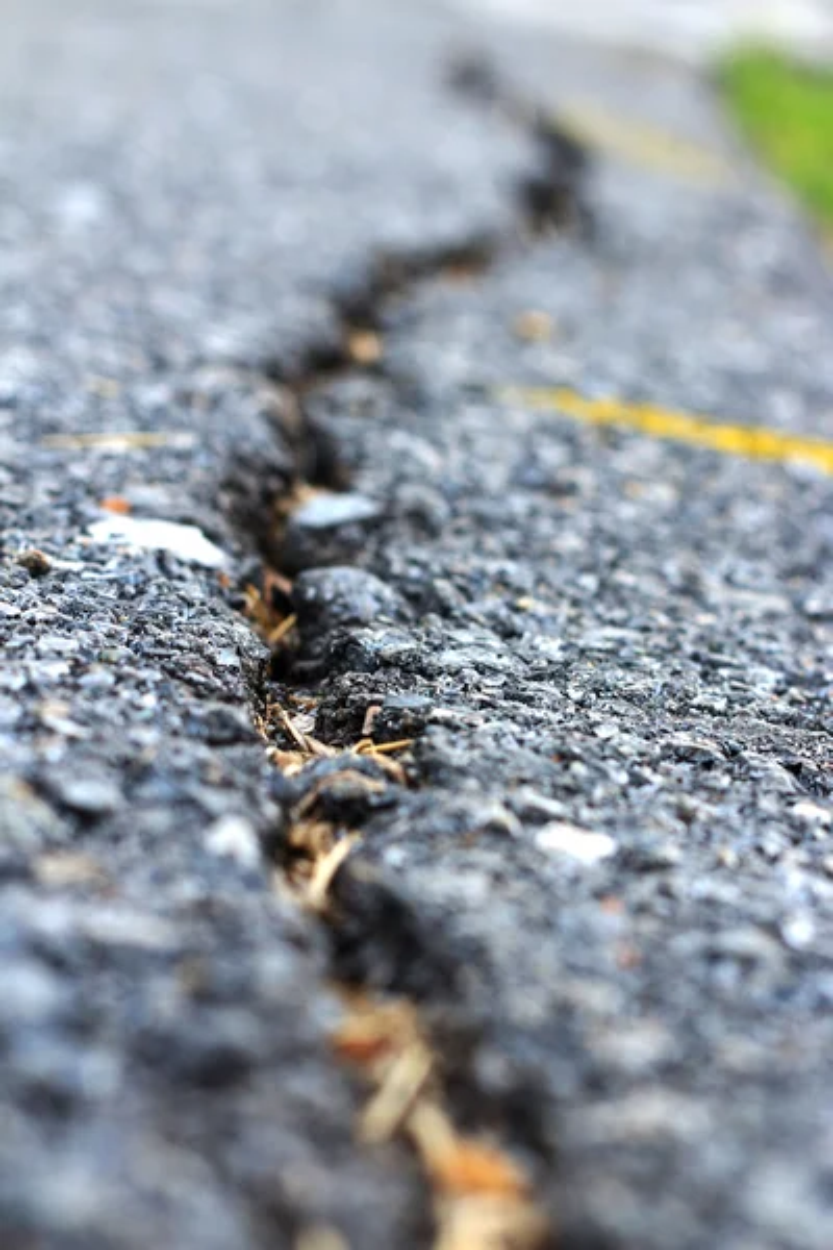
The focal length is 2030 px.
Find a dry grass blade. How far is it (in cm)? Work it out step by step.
Pixel: (121, 440)
Edges: (42, 442), (194, 438)
Apparent size = sqrt((194 - 42)^2 + (442 - 438)^2) = 152 px
Physical size: about 2.8 cm
Depth = focal length * physical size / apparent size = 2030 * 2.8 / 152 = 37.4 cm
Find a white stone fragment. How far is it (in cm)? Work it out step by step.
Pixel: (161, 538)
Edges: (90, 526), (228, 557)
Apparent size = sqrt((228 - 90)^2 + (557 - 526)^2) = 141 px
Physical size: about 2.3 cm
Depth = focal length * physical size / apparent size = 2030 * 2.3 / 141 = 33.1 cm
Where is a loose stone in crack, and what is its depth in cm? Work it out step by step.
Pixel: (327, 530)
Edges: (284, 557), (375, 503)
Apparent size = sqrt((375 - 284)^2 + (557 - 503)^2) = 106 px
Physical size: about 1.9 cm
Depth = focal length * physical size / apparent size = 2030 * 1.9 / 106 = 36.4 cm
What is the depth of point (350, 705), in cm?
30.4
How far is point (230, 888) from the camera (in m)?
0.26
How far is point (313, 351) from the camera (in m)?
0.44
